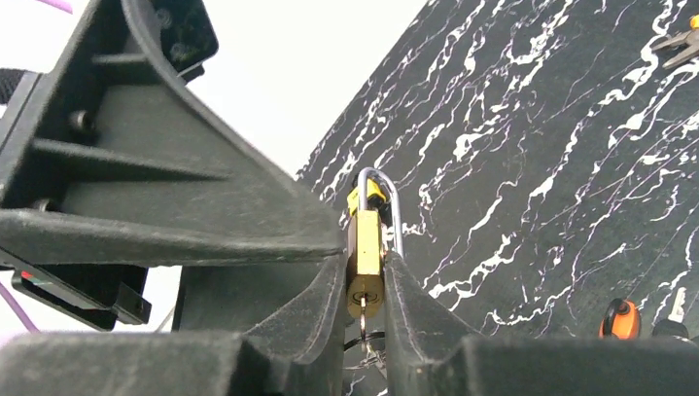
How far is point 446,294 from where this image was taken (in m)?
0.45

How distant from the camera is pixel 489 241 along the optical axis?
1.472ft

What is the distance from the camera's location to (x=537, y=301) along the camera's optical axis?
390mm

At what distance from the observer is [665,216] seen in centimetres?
35.8

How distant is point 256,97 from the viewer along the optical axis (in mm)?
676

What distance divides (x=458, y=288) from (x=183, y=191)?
377mm

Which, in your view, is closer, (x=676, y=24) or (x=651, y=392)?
(x=651, y=392)

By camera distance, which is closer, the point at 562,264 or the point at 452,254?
the point at 562,264

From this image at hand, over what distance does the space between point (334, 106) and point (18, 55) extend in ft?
1.39

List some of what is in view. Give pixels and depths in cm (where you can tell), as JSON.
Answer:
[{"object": "shackle", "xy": [394, 215]}, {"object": "brass padlock", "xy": [364, 248], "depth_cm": 13.6}]

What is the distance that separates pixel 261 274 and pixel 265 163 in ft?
0.24

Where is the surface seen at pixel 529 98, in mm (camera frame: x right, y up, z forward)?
(220, 121, 506)

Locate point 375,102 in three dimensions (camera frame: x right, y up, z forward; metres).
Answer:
(0.043, 0.153, 0.682)

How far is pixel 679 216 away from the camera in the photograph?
351mm

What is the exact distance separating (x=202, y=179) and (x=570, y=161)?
420 mm

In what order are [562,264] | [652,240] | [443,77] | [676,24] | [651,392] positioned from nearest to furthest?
1. [651,392]
2. [652,240]
3. [562,264]
4. [676,24]
5. [443,77]

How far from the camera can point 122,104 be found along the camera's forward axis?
0.14 meters

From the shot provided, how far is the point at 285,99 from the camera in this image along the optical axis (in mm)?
701
